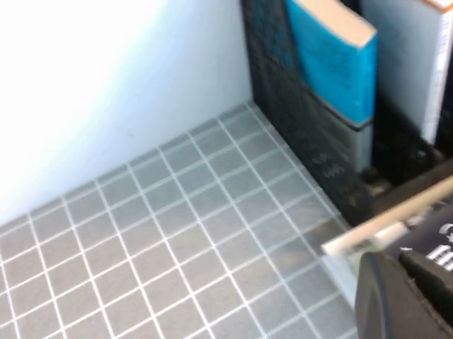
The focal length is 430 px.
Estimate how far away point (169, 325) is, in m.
0.496
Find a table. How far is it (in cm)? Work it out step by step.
Pixel: (162, 233)
Edges: (14, 221), (342, 221)
Size in the image = 342 - 14 = 328 px
True size ≈ 45.4 cm
Depth = focal length × true size / size in the image = 430 × 45.4 / 328 = 59.5 cm
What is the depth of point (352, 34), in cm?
37.0
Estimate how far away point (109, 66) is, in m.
0.530
